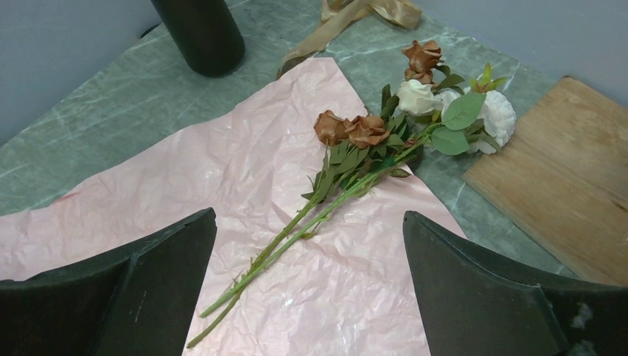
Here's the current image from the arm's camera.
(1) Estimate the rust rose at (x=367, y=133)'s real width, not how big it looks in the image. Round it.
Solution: roughly 4 cm
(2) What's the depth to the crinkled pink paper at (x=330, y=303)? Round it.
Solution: Estimated at 37 cm.
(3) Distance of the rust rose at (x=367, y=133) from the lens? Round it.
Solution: The rust rose at (x=367, y=133) sits about 37 cm away.
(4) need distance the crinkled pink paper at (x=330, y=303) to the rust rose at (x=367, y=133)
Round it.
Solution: About 20 cm, straight-line.
